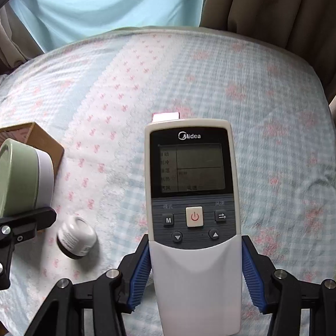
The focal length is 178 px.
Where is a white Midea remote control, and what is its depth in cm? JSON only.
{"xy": [192, 216], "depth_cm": 9.8}
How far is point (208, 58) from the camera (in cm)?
34.3
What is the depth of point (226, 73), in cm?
32.7
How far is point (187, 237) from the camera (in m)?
0.097
